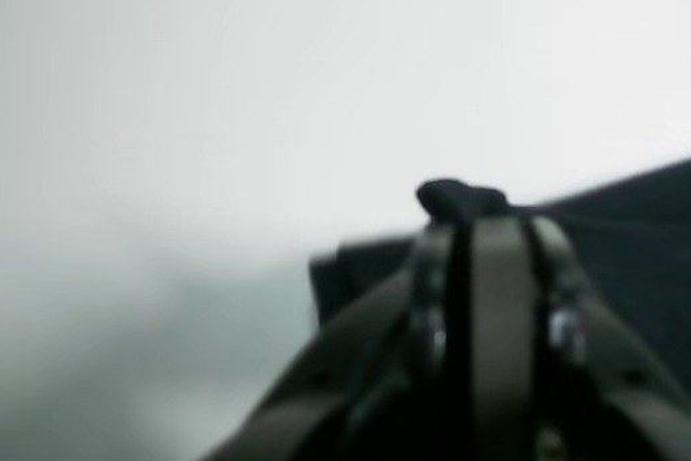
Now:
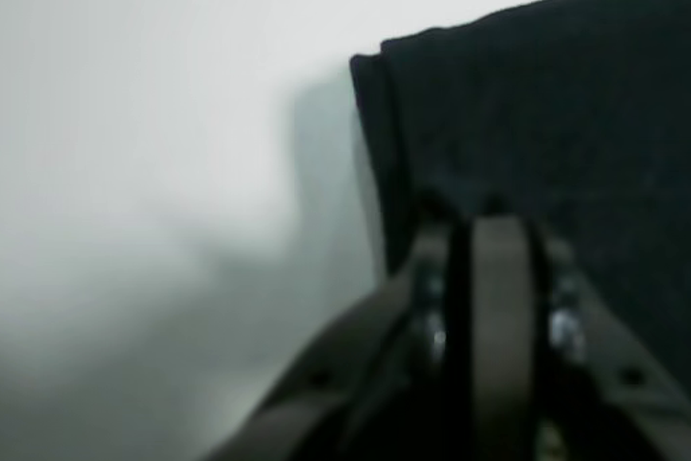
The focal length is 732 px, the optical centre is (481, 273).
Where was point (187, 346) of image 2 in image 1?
out of view
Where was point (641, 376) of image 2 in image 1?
on the gripper
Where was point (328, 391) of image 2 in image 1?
on the gripper
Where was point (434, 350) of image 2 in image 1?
on the gripper
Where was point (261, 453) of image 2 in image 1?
on the gripper
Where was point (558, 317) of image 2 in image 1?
on the gripper
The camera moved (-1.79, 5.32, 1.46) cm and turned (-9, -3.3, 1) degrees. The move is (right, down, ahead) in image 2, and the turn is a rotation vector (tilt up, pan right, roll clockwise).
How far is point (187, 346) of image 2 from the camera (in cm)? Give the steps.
Same point in image 1: out of view, so can't triangulate
Depth by eye: about 22.0 cm
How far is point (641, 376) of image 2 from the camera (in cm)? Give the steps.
Same point in image 1: it moves with the camera, so can't triangulate
Depth by eye: about 8.8 cm
